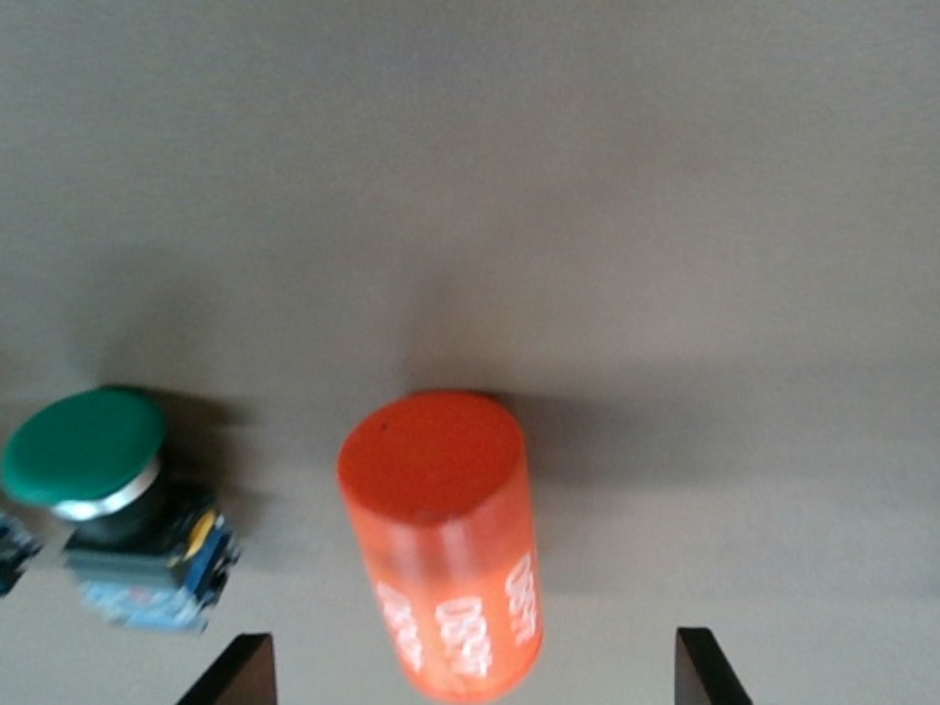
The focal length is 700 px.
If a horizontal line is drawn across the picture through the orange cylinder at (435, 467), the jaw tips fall below it.
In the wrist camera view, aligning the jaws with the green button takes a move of 4.1 inches to the left and 1.7 inches up.
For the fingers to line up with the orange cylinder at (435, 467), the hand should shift 0.4 inches to the left.
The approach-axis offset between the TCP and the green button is 0.8 inches.
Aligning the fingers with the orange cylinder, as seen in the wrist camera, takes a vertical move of 1.7 inches up.
